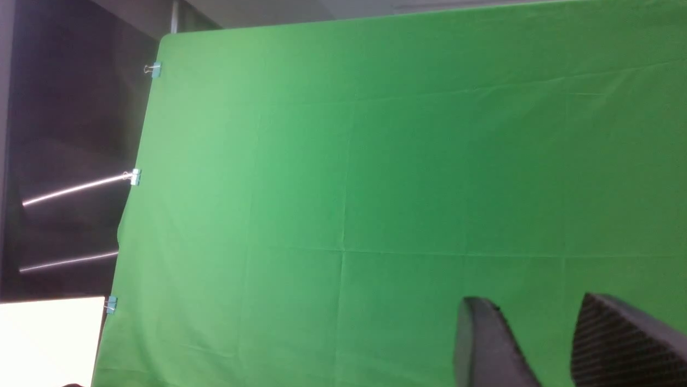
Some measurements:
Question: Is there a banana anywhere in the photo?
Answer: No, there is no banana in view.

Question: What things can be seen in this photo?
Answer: A large green cloth, small clips on its edge, a bright white panel-like shape at the lower left, thin streaks of light on a dark surface, and dark gripper fingers at the bottom.

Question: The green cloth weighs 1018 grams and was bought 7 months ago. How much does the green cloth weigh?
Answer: The green cloth weighs 1018 grams.

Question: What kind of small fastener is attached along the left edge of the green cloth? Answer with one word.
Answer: Clips

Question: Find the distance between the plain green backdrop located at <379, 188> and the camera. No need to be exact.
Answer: About 61 centimeters from the camera.

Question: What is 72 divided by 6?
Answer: It is 12.

